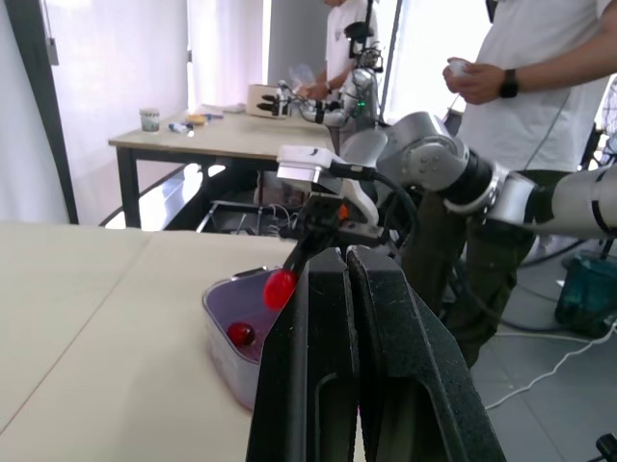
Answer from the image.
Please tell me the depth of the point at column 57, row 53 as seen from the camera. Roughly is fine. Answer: approximately 112 centimeters
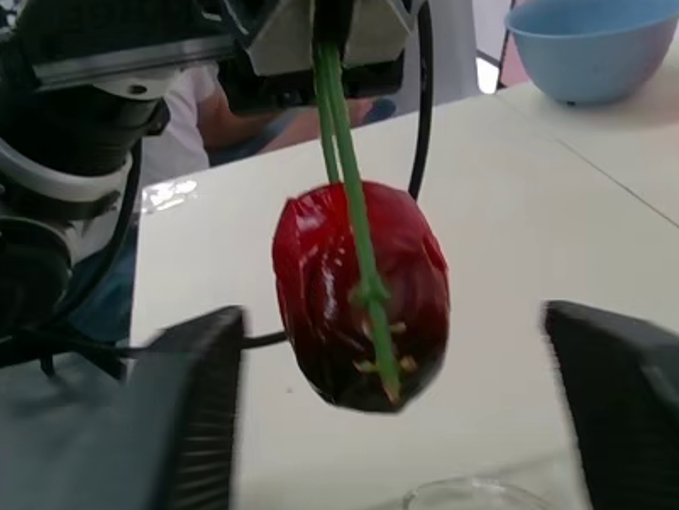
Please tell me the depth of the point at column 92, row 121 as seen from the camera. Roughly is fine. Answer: approximately 24 centimeters
